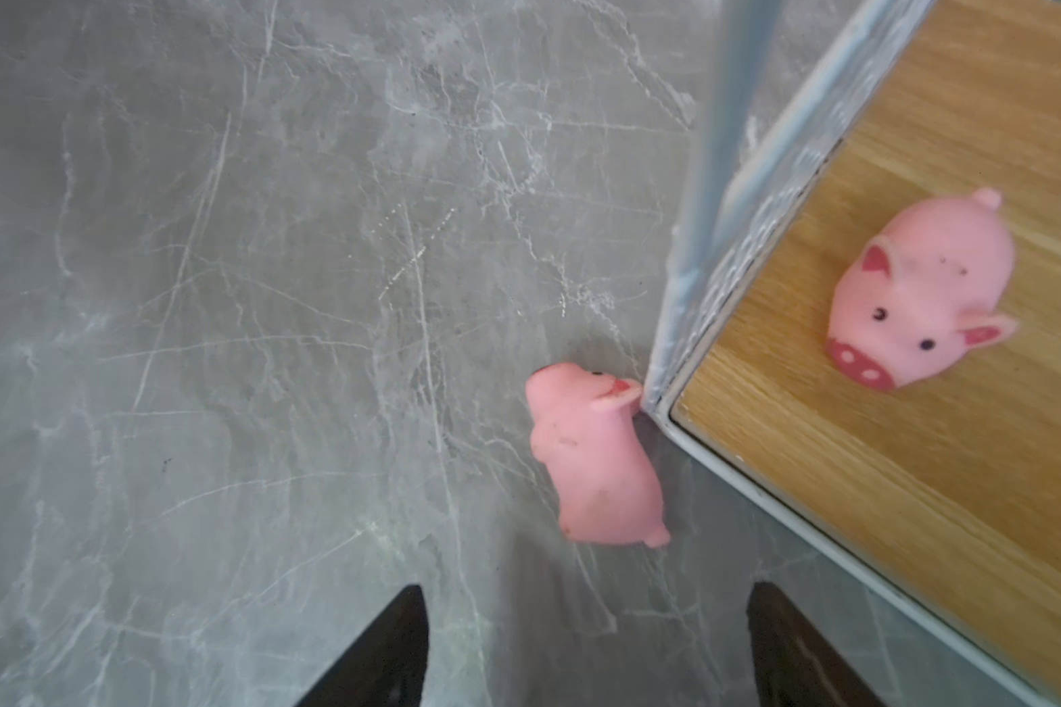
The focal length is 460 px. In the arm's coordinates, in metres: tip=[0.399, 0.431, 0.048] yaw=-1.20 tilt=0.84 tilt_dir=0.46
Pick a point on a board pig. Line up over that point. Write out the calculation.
Board pig: pixel (923, 290)
Spot straight below the gripper: (594, 589)
Gap right in the picture ≈ 0.077 m
Gap up in the picture ≈ 0.059 m
Picture right, in the arm's axes = (cos(yaw), sin(yaw)) = (cos(-1.20), sin(-1.20)) = (0.362, -0.932)
Picture up, in the arm's axes = (-sin(yaw), cos(yaw)) = (0.932, 0.362)
Move = gap right × picture right + gap up × picture up = 0.077 × (0.362, -0.932) + 0.059 × (0.932, 0.362) = (0.083, -0.050) m
Target = tip + move = (0.399, 0.431) + (0.083, -0.050) = (0.482, 0.381) m
Length of the move = √(0.083² + (-0.050)²) = 0.097 m
Lined up before the move (within 0.02 m)? 0.097 ≥ 0.02, so no
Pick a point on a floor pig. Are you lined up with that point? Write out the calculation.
Floor pig: pixel (598, 459)
Spot straight below the gripper: (594, 589)
Gap right in the picture ≈ 0.003 m
Gap up in the picture ≈ 0.028 m
Picture right, in the arm's axes = (cos(yaw), sin(yaw)) = (cos(-1.20), sin(-1.20)) = (0.362, -0.932)
Picture up, in the arm's axes = (-sin(yaw), cos(yaw)) = (0.932, 0.362)
Move = gap right × picture right + gap up × picture up = 0.003 × (0.362, -0.932) + 0.028 × (0.932, 0.362) = (0.027, 0.007) m
Target = tip + move = (0.399, 0.431) + (0.027, 0.007) = (0.426, 0.438) m
Length of the move = √(0.027² + 0.007²) = 0.028 m
Lined up (within 0.02 m)? 0.028 ≥ 0.02, so no
